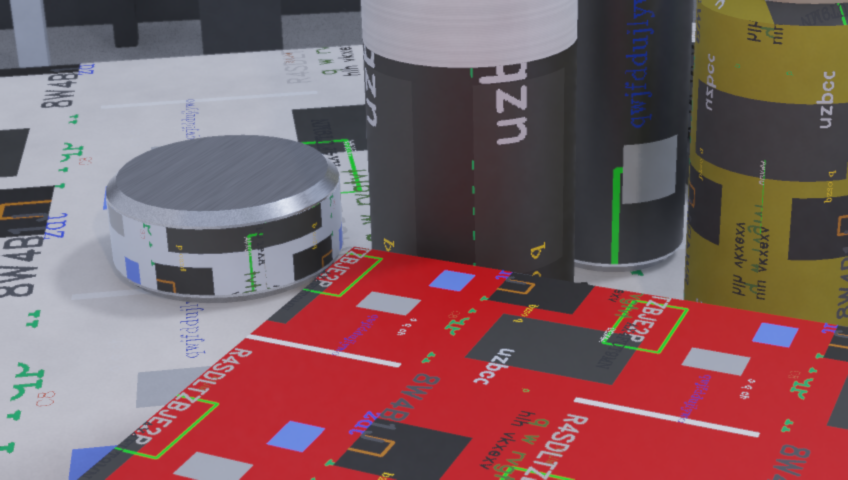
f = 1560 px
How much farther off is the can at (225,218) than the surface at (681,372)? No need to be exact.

about 17 cm

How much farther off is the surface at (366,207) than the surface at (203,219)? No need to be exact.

about 9 cm

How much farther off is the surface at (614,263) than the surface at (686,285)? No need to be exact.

about 7 cm

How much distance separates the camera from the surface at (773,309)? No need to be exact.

about 46 cm

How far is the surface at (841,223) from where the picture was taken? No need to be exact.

about 44 cm

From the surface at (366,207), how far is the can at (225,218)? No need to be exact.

about 10 cm

